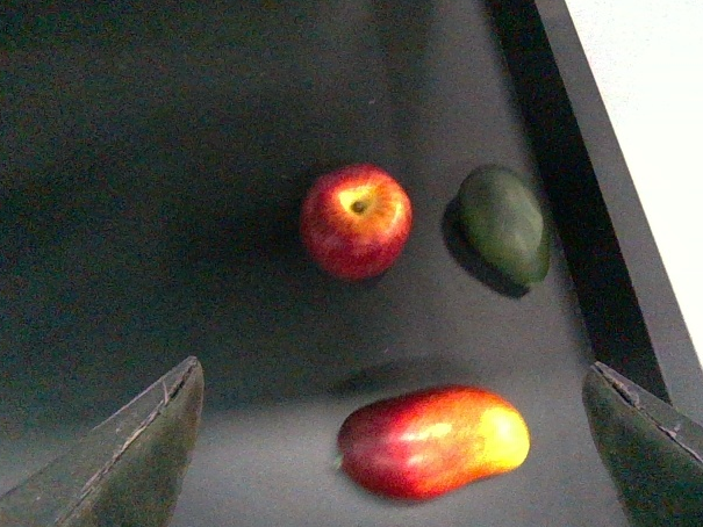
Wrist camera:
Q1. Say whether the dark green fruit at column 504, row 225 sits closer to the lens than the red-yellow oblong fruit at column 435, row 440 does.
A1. no

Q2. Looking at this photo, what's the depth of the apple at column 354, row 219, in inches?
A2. around 12.2 inches

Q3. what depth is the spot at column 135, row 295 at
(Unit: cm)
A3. around 35.8 centimetres

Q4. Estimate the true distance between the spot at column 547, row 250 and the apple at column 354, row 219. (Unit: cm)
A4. around 14.4 centimetres

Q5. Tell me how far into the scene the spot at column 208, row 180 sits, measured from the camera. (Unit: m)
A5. around 0.397 metres

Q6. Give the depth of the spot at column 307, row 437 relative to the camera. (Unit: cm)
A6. around 32.1 centimetres

